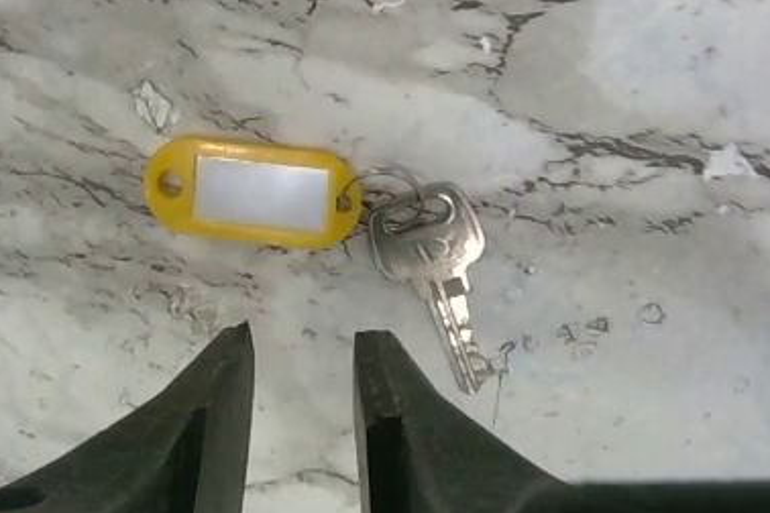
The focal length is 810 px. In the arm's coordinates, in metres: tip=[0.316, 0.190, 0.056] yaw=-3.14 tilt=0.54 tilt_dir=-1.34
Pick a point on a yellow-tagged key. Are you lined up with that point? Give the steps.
Yellow-tagged key: at (251, 194)
Spot straight below the gripper: (330, 263)
Gap right in the image: about -0.018 m
Gap up in the image: about 0.016 m
Image right, in the arm's axes = (cos(yaw), sin(yaw)) = (cos(-3.14), sin(-3.14)) = (-1.000, -0.002)
Image up, in the arm's axes = (-sin(yaw), cos(yaw)) = (0.002, -1.000)
Move = gap right * image right + gap up * image up = -0.018 * (-1.000, -0.002) + 0.016 * (0.002, -1.000) = (0.018, -0.016) m
Target = tip + move = (0.316, 0.190) + (0.018, -0.016) = (0.334, 0.174) m
Length of the move = sqrt(0.018^2 + (-0.016)^2) = 0.024 m
Lined up (within 0.02 m)? 0.024 >= 0.02, so no
